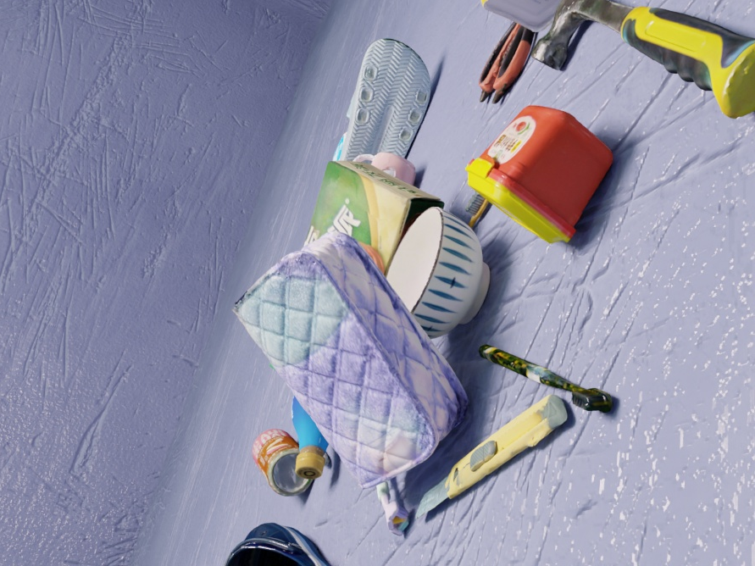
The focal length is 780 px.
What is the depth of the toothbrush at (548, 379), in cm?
52.5
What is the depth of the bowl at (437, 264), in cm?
68.0
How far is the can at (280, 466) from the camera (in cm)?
98.0
